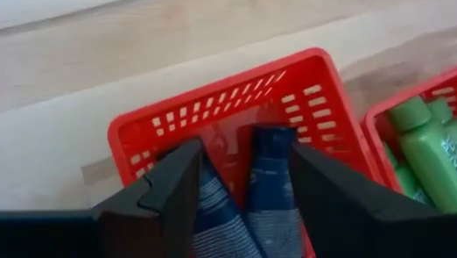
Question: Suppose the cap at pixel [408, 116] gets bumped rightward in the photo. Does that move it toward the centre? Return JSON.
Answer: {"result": "no"}

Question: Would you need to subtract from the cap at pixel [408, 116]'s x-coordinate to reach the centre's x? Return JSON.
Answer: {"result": "yes"}

